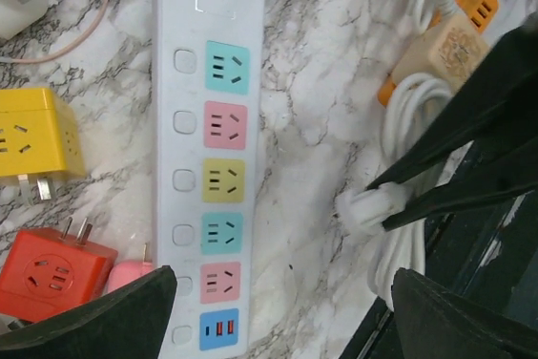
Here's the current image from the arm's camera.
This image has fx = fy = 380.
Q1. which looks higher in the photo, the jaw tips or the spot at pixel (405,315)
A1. The jaw tips are higher in the photo.

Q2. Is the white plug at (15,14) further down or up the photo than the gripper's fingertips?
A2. In the photo, the white plug at (15,14) appears further up.

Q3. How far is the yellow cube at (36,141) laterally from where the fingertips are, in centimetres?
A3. Around 17.8 cm to the left.

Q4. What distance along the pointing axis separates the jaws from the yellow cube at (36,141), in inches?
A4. It's 5.2 in.

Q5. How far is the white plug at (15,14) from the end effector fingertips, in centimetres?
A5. I estimate 30.2 cm.

